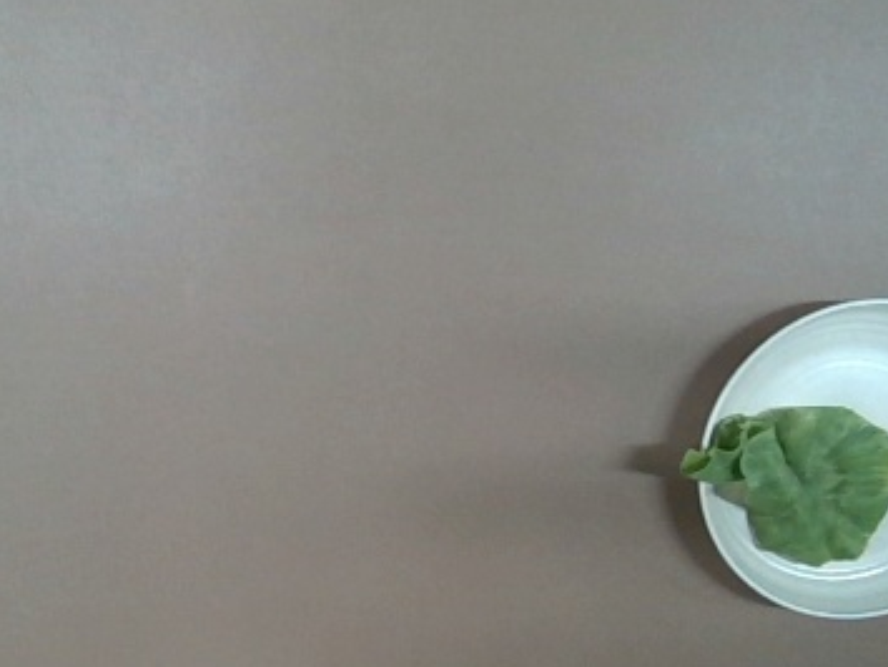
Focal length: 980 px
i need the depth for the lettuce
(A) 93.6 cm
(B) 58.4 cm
(B) 58.4 cm
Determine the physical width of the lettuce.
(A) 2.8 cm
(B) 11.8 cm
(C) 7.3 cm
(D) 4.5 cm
(B) 11.8 cm
